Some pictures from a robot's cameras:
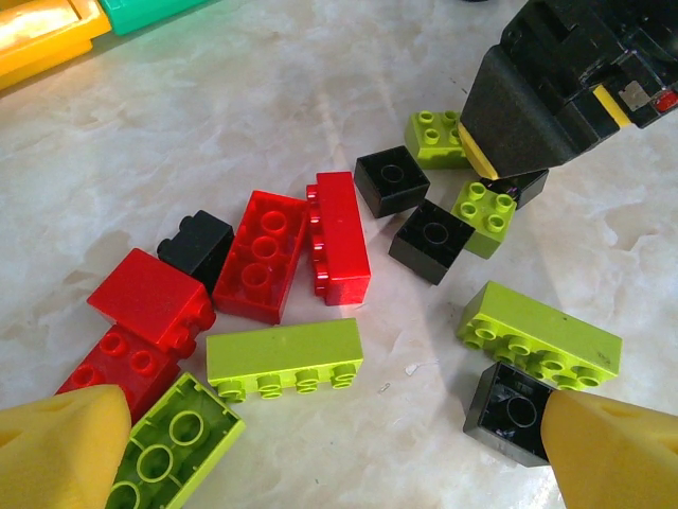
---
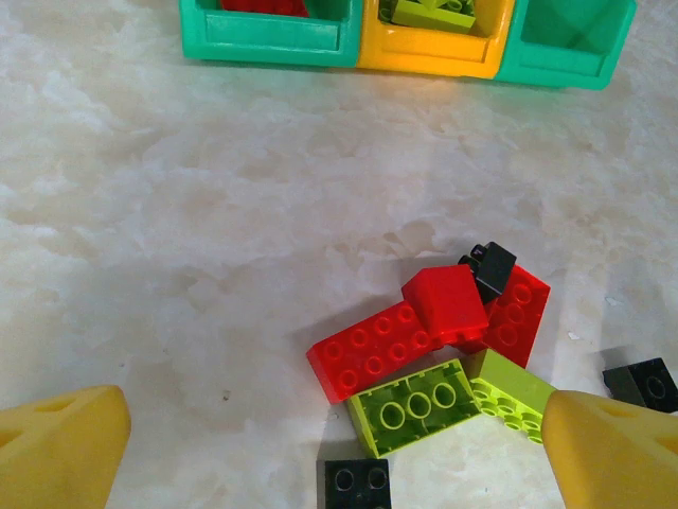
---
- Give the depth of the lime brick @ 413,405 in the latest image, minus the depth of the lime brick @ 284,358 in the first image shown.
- 51 millimetres
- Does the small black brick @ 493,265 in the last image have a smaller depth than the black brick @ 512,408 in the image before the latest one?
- no
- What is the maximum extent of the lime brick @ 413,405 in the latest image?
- 67 millimetres
